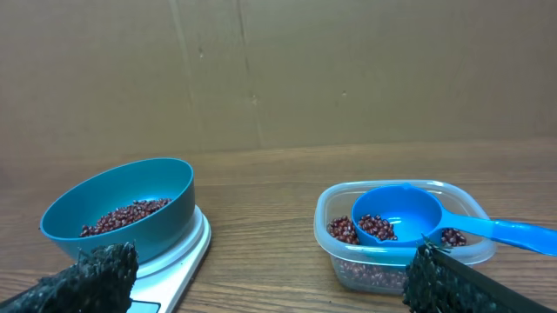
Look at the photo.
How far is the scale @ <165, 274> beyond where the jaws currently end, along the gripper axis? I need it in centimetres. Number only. 15.7
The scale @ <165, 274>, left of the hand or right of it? left
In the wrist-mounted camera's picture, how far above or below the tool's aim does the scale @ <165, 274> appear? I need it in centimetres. 18.0 down
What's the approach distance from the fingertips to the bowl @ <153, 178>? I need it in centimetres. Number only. 28.7
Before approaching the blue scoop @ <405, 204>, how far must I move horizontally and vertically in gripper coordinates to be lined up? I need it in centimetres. 14.4 right / 11.2 down
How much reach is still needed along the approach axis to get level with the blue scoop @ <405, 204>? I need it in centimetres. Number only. 19.6
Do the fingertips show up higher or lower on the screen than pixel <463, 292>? higher
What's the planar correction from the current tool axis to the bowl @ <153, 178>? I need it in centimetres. 18.1 left / 13.1 down
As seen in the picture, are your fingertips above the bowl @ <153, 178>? no
